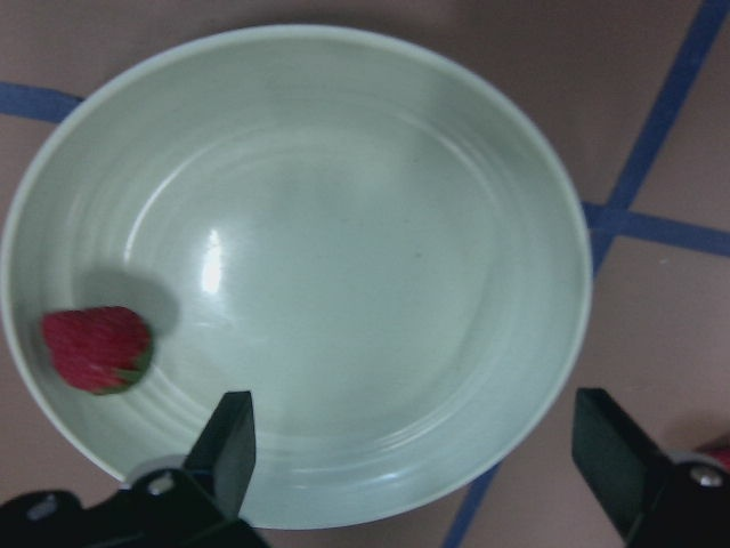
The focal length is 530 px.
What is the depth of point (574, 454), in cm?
13.5
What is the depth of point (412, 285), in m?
0.203
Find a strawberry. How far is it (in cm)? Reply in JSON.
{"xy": [99, 347], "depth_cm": 18.6}
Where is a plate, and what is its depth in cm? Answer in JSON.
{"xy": [340, 228], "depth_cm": 19.0}
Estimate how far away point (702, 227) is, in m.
0.203
